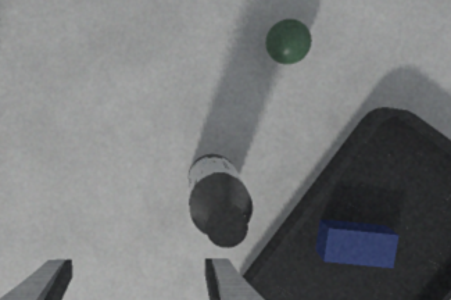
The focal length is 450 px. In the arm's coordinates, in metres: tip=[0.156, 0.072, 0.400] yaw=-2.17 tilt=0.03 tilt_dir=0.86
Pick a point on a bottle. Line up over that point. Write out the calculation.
Bottle: at (218, 200)
Going straight down, the gripper lands at: (168, 135)
Gap right in the picture ~ 0.042 m
Gap up in the picture ~ -0.031 m
Picture right, in the arm's axes = (cos(yaw), sin(yaw)) = (cos(-2.17), sin(-2.17)) = (-0.564, -0.826)
Picture up, in the arm's axes = (-sin(yaw), cos(yaw)) = (0.826, -0.564)
Move = gap right * picture right + gap up * picture up = 0.042 * (-0.564, -0.826) + (-0.031) * (0.826, -0.564) = (-0.049, -0.017) m
New position = tip + move = (0.156, 0.072) + (-0.049, -0.017) = (0.107, 0.055) m
Length of the move = sqrt((-0.049)**2 + (-0.017)**2) = 0.052 m
Lined up already (within 0.02 m)? 0.052 >= 0.02, so no
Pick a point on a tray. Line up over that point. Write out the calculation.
Tray: at (403, 197)
Going straight down, the gripper lands at: (168, 135)
Gap right in the picture ~ 0.243 m
Gap up in the picture ~ -0.065 m
Picture right, in the arm's axes = (cos(yaw), sin(yaw)) = (cos(-2.17), sin(-2.17)) = (-0.564, -0.826)
Picture up, in the arm's axes = (-sin(yaw), cos(yaw)) = (0.826, -0.564)
Move = gap right * picture right + gap up * picture up = 0.243 * (-0.564, -0.826) + (-0.065) * (0.826, -0.564) = (-0.191, -0.164) m
New position = tip + move = (0.156, 0.072) + (-0.191, -0.164) = (-0.035, -0.092) m
Length of the move = sqrt((-0.191)**2 + (-0.164)**2) = 0.252 m
Lined up already (within 0.02 m)? 0.252 >= 0.02, so no
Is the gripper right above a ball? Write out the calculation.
Ball: at (289, 42)
Going straight down, the gripper lands at: (168, 135)
Gap right in the picture ~ 0.111 m
Gap up in the picture ~ 0.091 m
Picture right, in the arm's axes = (cos(yaw), sin(yaw)) = (cos(-2.17), sin(-2.17)) = (-0.564, -0.826)
Picture up, in the arm's axes = (-sin(yaw), cos(yaw)) = (0.826, -0.564)
Move = gap right * picture right + gap up * picture up = 0.111 * (-0.564, -0.826) + 0.091 * (0.826, -0.564) = (0.013, -0.143) m
New position = tip + move = (0.156, 0.072) + (0.013, -0.143) = (0.169, -0.071) m
Length of the move = sqrt(0.013**2 + (-0.143)**2) = 0.144 m
Lined up (within 0.02 m)? 0.144 >= 0.02, so no
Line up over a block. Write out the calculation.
Block: at (357, 243)
Going straight down, the gripper lands at: (168, 135)
Gap right in the picture ~ 0.187 m
Gap up in the picture ~ -0.104 m
Picture right, in the arm's axes = (cos(yaw), sin(yaw)) = (cos(-2.17), sin(-2.17)) = (-0.564, -0.826)
Picture up, in the arm's axes = (-sin(yaw), cos(yaw)) = (0.826, -0.564)
Move = gap right * picture right + gap up * picture up = 0.187 * (-0.564, -0.826) + (-0.104) * (0.826, -0.564) = (-0.191, -0.096) m
New position = tip + move = (0.156, 0.072) + (-0.191, -0.096) = (-0.035, -0.024) m
Length of the move = sqrt((-0.191)**2 + (-0.096)**2) = 0.214 m
Lined up already (within 0.02 m)? 0.214 >= 0.02, so no
